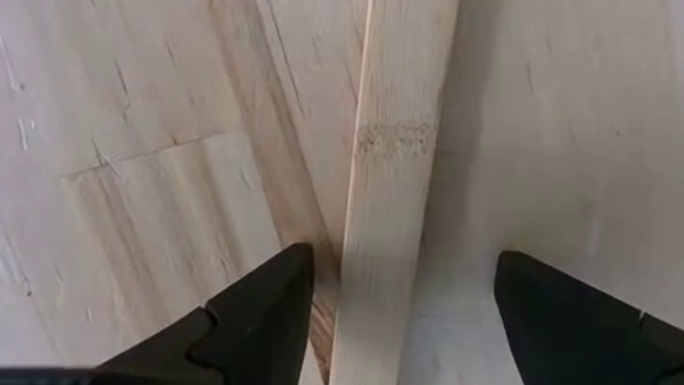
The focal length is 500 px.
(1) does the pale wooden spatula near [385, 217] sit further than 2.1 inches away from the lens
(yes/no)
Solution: Yes
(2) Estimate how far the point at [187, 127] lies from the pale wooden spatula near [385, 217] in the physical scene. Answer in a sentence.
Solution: The straight-line distance between the pale wooden spatula near [385, 217] and the point at [187, 127] is 1.8 inches.
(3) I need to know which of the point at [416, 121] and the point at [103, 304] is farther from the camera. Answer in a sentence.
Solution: Comparing how far the point at [416, 121] and the point at [103, 304] are from the camera, the farther is the point at [103, 304].
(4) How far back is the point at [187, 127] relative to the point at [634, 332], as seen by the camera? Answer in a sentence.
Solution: Compared with the point at [634, 332], the point at [187, 127] is farther from the lens by 1.5 inches.
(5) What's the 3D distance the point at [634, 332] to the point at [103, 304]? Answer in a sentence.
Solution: The segment joining the point at [634, 332] and the point at [103, 304] has a length of 4.3 inches.
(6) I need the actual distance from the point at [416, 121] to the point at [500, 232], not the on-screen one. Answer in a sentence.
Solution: Measured point to point, the point at [416, 121] and the point at [500, 232] are 1.2 inches apart.
